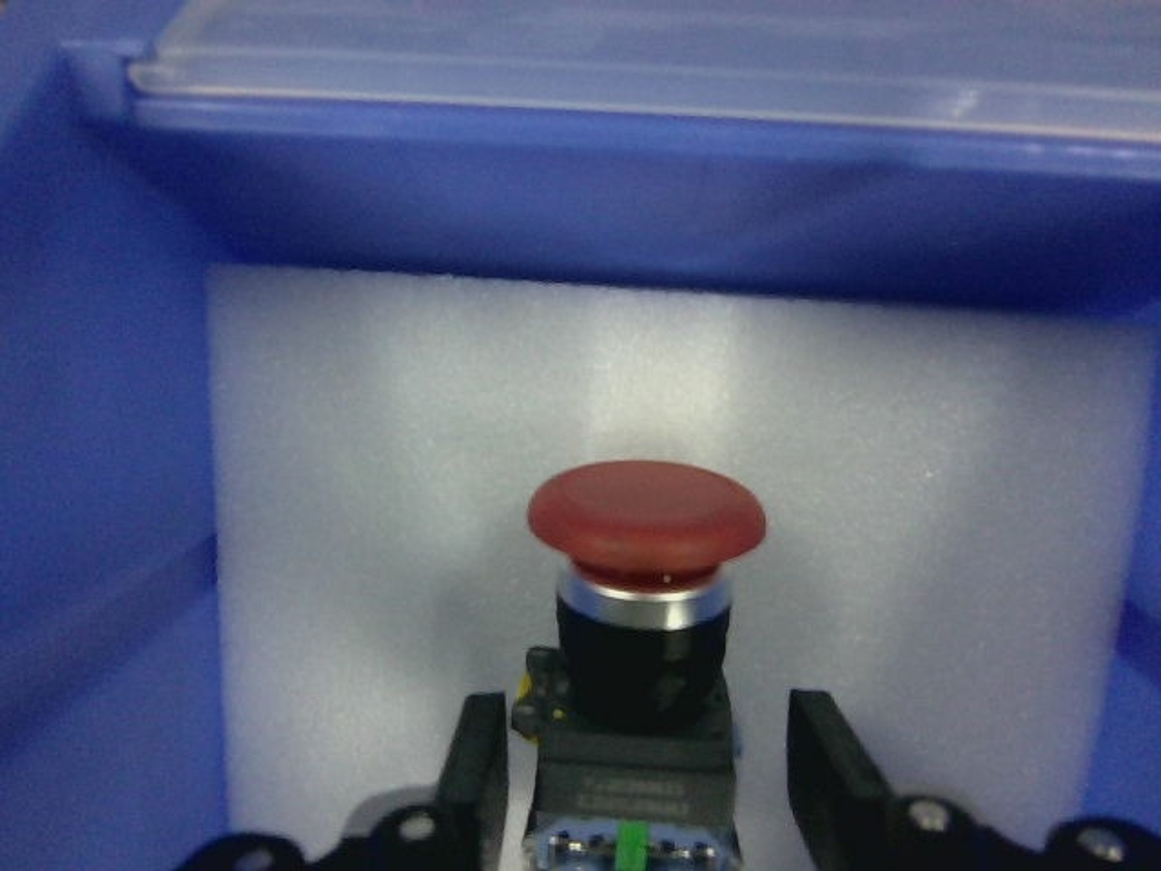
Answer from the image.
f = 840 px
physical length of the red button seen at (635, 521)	3.8 centimetres
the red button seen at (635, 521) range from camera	13.0 centimetres
